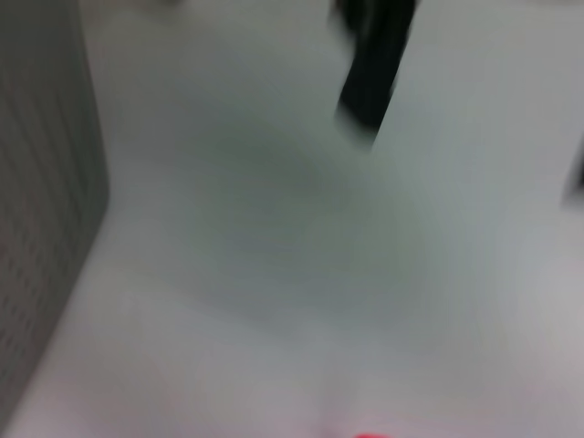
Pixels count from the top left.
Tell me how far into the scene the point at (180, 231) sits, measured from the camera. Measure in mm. About 297 millimetres
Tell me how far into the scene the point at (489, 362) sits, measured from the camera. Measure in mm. About 297 millimetres
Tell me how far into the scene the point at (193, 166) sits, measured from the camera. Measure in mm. About 311 millimetres
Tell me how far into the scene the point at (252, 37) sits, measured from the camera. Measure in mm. About 346 millimetres
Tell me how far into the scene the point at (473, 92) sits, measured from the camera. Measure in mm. About 357 millimetres
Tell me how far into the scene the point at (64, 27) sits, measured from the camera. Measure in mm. About 187 millimetres
